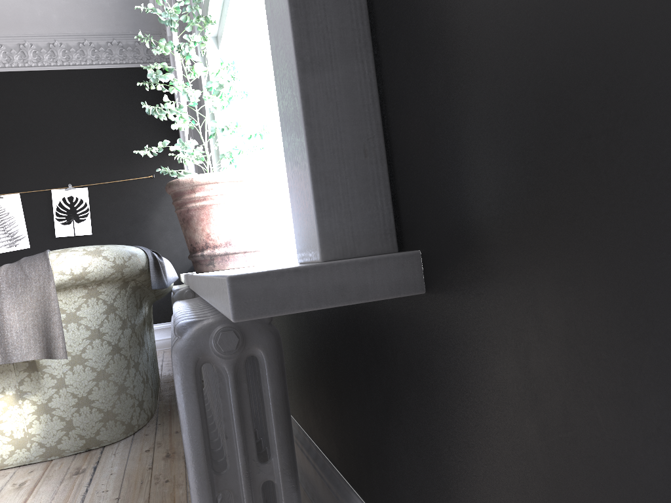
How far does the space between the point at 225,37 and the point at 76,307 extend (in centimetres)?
175

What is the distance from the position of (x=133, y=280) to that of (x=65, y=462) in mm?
1062

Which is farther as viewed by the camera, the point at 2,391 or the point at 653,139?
the point at 2,391

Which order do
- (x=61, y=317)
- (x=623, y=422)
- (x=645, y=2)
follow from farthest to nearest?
(x=61, y=317)
(x=623, y=422)
(x=645, y=2)

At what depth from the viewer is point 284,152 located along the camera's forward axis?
1.08 metres

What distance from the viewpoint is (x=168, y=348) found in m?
7.21

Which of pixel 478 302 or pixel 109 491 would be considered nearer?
pixel 478 302

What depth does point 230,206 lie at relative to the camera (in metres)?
2.05

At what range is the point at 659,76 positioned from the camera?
0.44 meters

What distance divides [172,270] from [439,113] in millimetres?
3351

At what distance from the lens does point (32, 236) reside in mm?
6859

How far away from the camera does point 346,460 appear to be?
1496 millimetres

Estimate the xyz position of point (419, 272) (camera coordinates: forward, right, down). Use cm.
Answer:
(89, 13, 1)

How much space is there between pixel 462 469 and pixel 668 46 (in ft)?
2.05

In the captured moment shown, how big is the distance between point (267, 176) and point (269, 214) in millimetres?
171

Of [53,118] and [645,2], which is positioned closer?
[645,2]

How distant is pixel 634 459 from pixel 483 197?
325mm

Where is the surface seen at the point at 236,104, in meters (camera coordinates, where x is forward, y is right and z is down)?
(2.49, -0.42, -0.68)

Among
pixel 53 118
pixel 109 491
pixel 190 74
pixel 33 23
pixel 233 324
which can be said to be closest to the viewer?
pixel 233 324

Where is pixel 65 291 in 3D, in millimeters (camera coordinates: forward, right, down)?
(3154, -1464, 152)

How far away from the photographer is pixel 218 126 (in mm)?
2049

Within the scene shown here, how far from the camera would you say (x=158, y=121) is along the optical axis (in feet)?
23.8

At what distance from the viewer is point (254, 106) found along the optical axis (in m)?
2.60
